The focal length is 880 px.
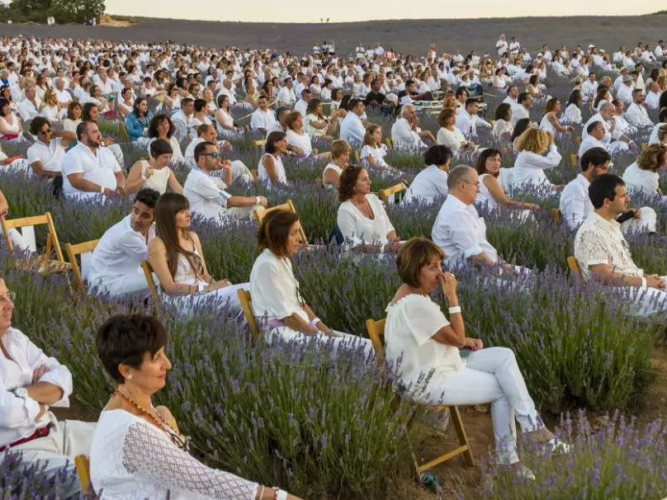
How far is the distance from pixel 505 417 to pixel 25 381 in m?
1.94

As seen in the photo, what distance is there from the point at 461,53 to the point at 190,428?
141ft

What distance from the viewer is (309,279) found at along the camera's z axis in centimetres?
540

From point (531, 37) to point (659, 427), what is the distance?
4479cm

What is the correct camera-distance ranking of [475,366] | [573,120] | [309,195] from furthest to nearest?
[573,120], [309,195], [475,366]

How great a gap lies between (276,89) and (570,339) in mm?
17458

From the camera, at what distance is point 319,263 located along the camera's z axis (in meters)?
5.50

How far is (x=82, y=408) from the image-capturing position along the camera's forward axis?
439 cm

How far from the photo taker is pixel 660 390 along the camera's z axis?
15.6 feet

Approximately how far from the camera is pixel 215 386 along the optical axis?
3.70m

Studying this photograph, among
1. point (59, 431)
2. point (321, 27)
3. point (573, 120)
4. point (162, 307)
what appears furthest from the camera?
point (321, 27)

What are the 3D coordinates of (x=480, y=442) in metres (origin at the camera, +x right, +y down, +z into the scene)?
(0.71, 0.93, 4.26)

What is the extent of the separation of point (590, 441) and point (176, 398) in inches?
67.7

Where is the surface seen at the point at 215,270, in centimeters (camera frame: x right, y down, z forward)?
(-81, 14, 609)

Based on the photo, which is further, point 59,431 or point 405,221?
point 405,221

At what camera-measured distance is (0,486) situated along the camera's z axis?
8.68 feet

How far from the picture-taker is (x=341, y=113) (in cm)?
1530

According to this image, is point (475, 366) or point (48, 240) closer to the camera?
point (475, 366)

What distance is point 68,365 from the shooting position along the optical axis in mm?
4337

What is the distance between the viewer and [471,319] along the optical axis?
15.8 ft

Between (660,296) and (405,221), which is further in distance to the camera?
(405,221)

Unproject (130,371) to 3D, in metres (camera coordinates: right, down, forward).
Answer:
(-0.59, 0.35, 2.58)

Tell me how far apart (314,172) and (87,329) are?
20.2 feet
